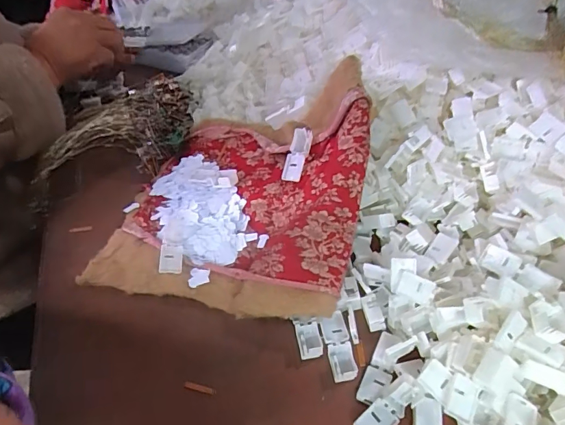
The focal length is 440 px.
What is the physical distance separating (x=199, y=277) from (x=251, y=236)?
0.212 feet

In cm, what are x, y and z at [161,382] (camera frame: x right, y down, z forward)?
(-8.9, 12.6, 32.6)

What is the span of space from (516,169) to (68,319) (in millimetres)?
393

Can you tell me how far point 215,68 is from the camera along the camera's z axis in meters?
0.630

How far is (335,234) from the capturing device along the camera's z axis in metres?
0.370

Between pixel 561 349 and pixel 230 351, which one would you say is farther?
pixel 230 351

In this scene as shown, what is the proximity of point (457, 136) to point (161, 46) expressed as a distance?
52.3 cm

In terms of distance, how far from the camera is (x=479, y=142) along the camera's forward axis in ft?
1.281

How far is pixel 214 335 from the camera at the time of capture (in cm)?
35.4

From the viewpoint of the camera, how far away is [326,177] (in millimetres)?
389

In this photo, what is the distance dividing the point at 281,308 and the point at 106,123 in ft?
1.016

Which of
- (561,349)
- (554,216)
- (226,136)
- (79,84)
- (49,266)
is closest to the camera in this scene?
(561,349)

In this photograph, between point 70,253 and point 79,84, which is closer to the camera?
point 70,253

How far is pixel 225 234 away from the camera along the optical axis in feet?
1.367

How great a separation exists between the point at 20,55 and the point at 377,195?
1.399 feet

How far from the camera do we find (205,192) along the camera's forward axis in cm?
45.2

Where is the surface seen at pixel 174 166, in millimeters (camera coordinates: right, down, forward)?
(-123, -52, 503)

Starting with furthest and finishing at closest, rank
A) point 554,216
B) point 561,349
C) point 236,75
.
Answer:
point 236,75
point 554,216
point 561,349

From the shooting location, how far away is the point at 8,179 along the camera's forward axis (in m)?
0.548

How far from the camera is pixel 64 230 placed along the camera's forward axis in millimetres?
446

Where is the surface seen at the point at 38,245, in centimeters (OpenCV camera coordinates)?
(-33.9, 4.5, 61.0)

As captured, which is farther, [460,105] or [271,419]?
[460,105]

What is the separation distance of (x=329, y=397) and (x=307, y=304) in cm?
6.7
